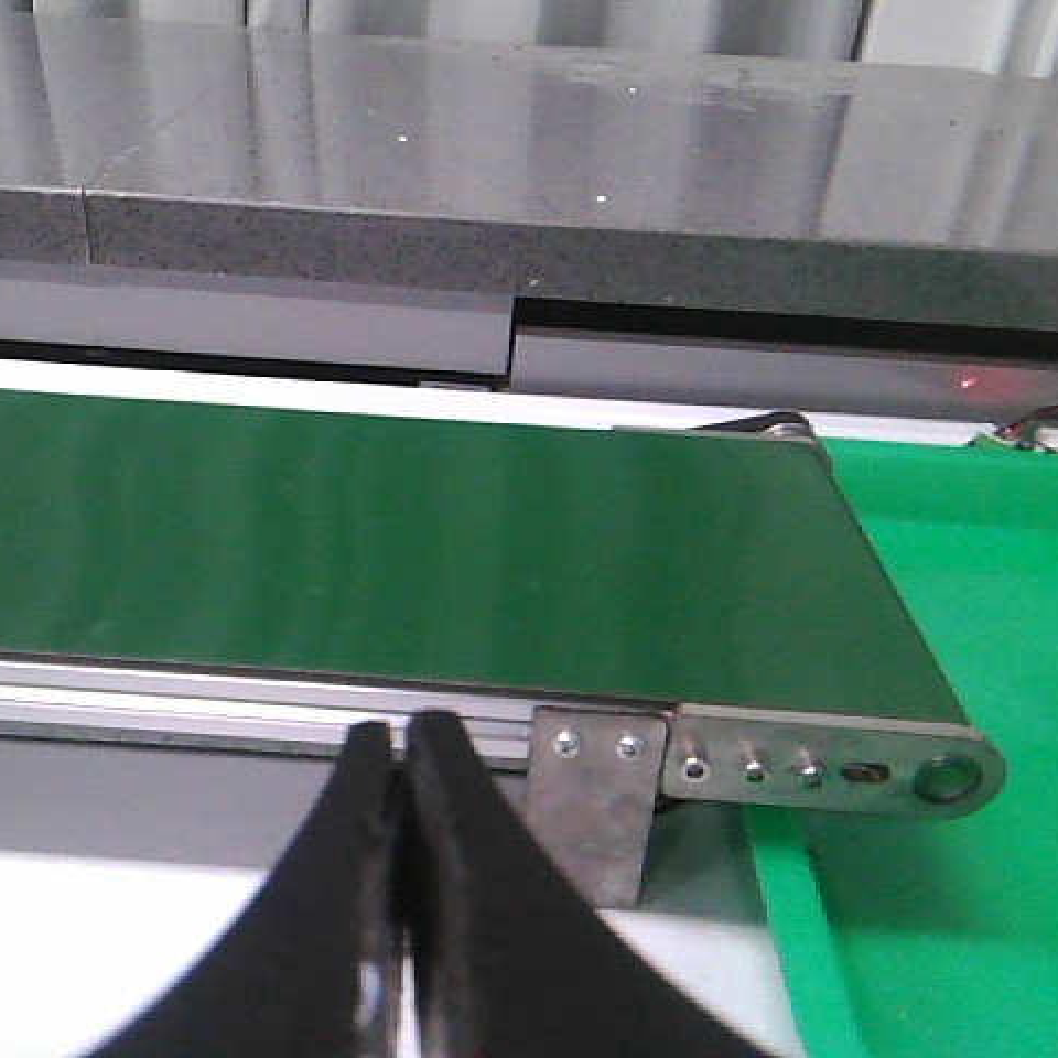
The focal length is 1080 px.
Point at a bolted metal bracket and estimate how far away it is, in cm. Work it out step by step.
Location: (596, 759)
Opposite edges: (526, 799), (653, 813)
Apparent size = √((653 − 526)² + (813 − 799)²) = 128 px
Actual size ≈ 3.3 cm
Depth = focal length × actual size ÷ apparent size = 1080 × 3.3 ÷ 128 = 27.8 cm
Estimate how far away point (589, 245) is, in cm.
53.4
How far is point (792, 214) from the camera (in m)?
0.560
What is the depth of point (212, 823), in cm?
31.7
